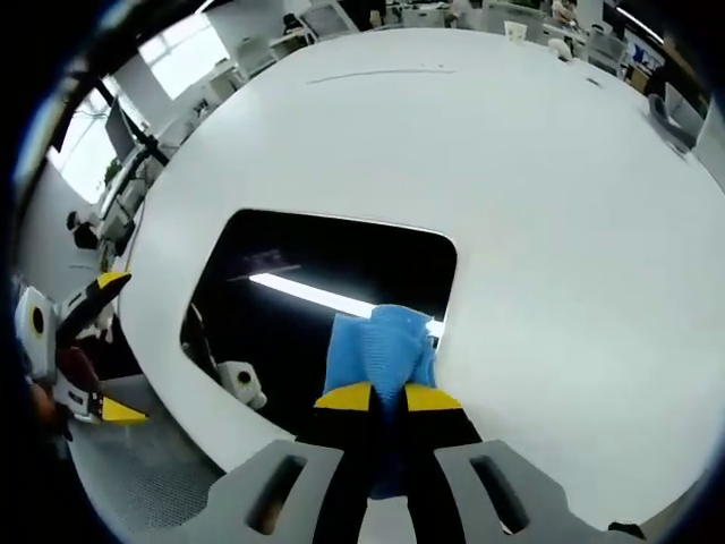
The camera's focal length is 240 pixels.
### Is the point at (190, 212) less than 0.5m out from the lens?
yes

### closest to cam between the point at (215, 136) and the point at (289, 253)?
the point at (289, 253)

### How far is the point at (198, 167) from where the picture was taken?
about 0.331m

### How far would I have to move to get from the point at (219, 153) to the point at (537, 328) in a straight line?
about 0.507m

